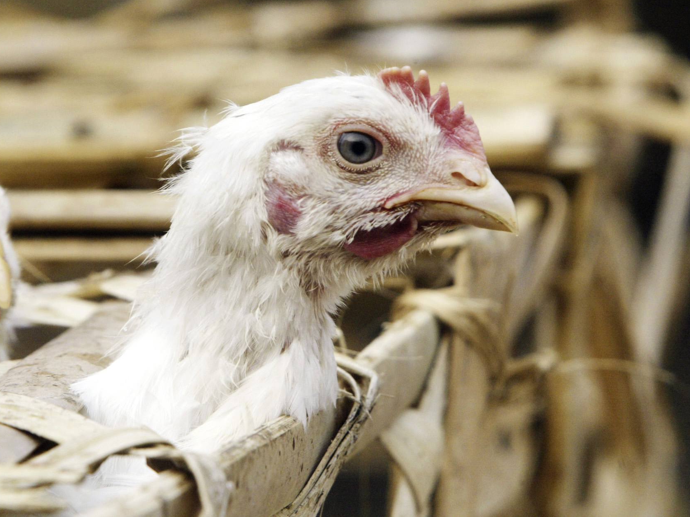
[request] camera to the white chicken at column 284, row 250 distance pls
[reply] ~31.8 cm
